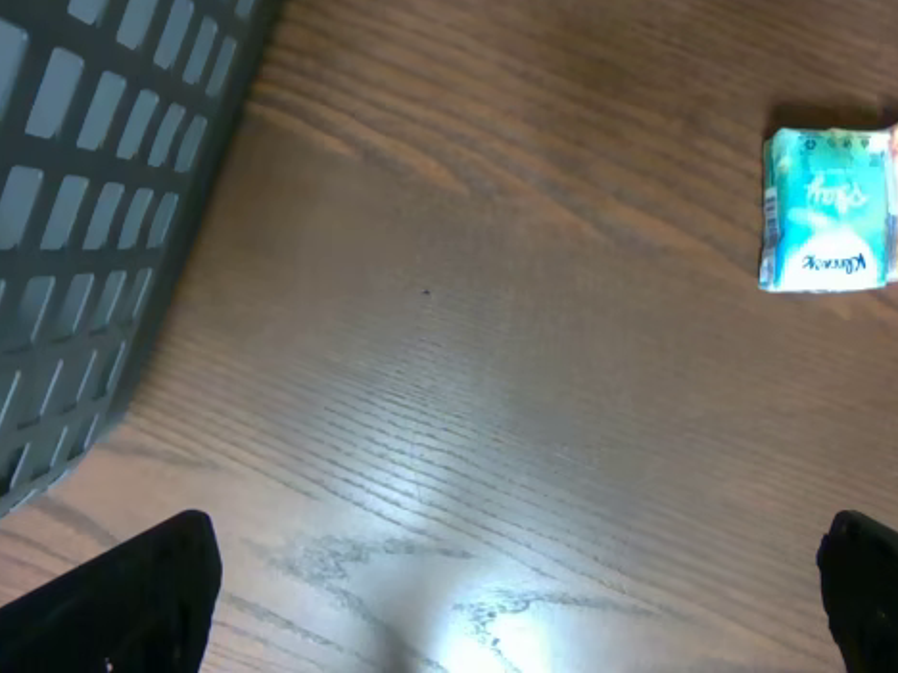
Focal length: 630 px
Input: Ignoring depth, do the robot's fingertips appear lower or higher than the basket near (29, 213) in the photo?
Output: The robot's fingertips are lower in the photo.
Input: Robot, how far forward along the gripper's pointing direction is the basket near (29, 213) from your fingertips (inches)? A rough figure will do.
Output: I'd say 4 inches.
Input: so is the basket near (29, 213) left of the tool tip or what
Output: yes
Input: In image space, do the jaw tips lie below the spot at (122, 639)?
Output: No.
